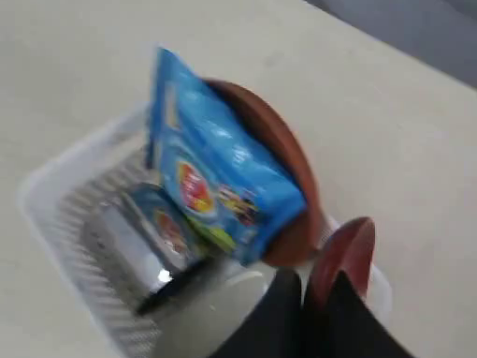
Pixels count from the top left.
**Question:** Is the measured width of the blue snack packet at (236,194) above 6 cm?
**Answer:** yep

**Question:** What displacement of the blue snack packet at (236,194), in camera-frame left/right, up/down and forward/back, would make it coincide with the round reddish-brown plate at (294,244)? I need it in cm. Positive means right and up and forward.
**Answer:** [+3, -3, +3]

